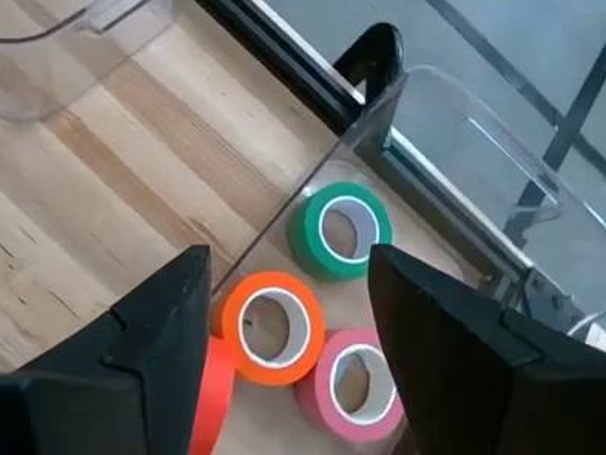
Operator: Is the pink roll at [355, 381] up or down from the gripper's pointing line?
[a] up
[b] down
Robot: [b] down
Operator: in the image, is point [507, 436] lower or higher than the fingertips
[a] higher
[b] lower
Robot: [b] lower
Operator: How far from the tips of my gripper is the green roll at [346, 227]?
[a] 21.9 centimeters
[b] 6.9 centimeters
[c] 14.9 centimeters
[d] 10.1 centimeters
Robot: [a] 21.9 centimeters
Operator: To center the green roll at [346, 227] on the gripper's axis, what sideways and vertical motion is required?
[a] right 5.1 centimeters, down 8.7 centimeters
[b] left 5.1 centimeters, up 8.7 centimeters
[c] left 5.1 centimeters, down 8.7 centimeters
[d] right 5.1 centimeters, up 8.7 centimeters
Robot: [a] right 5.1 centimeters, down 8.7 centimeters
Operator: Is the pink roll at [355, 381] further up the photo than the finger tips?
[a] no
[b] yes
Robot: [a] no
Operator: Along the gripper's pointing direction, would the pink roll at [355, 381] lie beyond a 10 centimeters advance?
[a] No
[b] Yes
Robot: [b] Yes
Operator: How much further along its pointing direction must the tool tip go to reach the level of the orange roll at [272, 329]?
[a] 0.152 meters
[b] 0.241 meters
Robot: [a] 0.152 meters
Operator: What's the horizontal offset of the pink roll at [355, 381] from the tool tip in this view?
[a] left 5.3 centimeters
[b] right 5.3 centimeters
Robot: [b] right 5.3 centimeters
